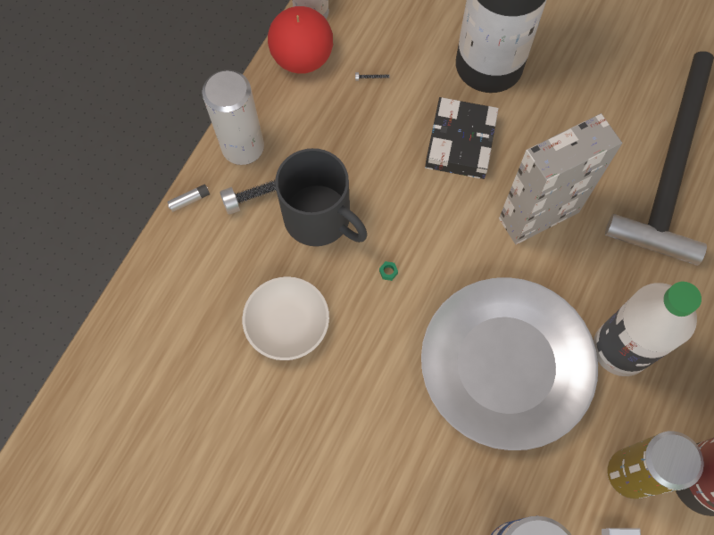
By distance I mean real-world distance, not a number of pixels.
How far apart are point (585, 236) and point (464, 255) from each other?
0.482 ft

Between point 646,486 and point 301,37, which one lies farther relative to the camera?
point 301,37

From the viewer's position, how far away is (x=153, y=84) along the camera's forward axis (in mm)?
1810

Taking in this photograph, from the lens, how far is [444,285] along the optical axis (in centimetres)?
94.5

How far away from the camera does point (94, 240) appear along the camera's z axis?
1685 mm

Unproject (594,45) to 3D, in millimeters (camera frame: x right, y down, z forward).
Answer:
(309, -289, 1054)

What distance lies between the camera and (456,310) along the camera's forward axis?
3.013ft

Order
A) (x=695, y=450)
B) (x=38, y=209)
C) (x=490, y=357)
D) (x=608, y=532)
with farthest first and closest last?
(x=38, y=209), (x=490, y=357), (x=608, y=532), (x=695, y=450)

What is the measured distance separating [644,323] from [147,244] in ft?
1.847

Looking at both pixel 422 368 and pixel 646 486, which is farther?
pixel 422 368

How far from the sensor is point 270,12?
6.144 ft

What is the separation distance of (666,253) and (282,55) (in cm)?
51.4

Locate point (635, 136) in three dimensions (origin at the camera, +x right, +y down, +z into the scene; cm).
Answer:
(34.6, -16.3, 100.9)

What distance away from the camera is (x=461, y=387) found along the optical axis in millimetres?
899

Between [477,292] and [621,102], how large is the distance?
1.066ft

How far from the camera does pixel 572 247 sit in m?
0.960

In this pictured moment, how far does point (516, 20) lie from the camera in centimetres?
89.1

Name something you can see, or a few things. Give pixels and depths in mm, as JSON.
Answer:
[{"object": "can", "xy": [234, 116], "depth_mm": 887}, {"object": "mug", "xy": [316, 192], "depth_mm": 982}]
